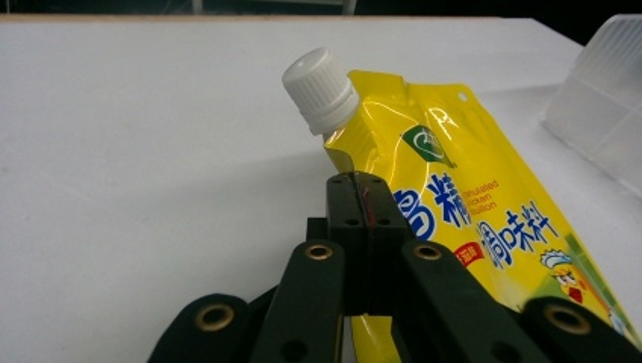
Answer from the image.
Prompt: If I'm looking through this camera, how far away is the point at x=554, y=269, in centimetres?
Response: 12.8 cm

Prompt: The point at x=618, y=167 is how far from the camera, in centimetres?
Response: 25.9 cm

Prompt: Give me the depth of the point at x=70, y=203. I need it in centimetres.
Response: 16.8 cm

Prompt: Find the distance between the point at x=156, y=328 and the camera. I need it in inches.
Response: 5.4 in

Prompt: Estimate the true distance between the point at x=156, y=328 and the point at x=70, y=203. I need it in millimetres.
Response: 85 mm

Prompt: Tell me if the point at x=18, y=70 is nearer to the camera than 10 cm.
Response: no

